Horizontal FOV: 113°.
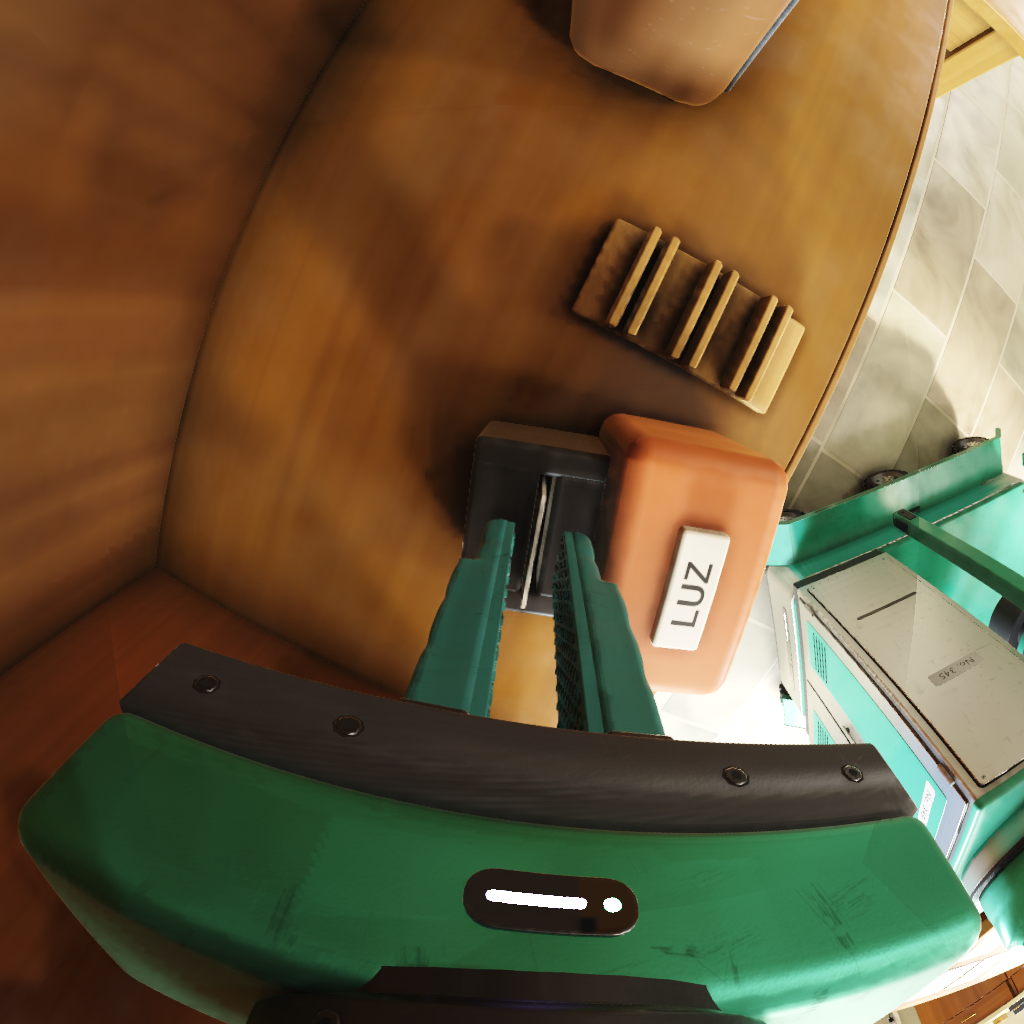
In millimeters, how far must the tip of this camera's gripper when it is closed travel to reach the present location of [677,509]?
60

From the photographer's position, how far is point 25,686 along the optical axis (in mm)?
173

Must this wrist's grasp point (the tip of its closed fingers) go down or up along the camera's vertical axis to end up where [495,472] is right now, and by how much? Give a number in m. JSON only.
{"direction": "up", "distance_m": 0.034}

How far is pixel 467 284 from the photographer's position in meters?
0.253

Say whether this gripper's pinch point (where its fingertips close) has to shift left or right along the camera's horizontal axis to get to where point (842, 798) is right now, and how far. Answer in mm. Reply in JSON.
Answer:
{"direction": "right", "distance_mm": 43}

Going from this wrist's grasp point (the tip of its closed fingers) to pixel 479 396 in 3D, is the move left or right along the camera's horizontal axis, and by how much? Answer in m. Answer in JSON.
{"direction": "left", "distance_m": 0.026}

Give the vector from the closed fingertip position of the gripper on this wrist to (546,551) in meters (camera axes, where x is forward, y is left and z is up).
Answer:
(0.023, -0.006, -0.001)

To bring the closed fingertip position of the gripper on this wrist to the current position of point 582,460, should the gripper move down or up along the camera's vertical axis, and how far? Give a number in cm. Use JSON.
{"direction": "up", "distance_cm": 3.8}

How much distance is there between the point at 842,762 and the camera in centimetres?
7.0

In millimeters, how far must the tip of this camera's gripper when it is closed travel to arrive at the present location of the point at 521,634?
118

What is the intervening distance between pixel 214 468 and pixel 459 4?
0.326m

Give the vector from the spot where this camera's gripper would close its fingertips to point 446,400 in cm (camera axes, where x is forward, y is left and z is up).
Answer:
(6.5, 4.4, 7.6)

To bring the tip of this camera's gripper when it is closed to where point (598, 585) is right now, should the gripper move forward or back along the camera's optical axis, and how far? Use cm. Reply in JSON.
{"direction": "back", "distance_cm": 5.1}

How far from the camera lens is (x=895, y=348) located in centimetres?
88.4

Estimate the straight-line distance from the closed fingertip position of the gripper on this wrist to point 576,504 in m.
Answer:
0.032

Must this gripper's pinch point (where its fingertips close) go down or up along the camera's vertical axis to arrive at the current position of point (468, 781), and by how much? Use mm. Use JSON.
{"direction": "down", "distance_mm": 19}

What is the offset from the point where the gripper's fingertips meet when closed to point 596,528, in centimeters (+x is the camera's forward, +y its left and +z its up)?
(1.8, -2.8, 0.9)

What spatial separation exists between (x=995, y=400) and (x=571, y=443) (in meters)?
1.386

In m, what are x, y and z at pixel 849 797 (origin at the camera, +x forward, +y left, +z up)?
(0.062, -0.054, -0.046)

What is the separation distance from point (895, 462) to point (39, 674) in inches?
54.44
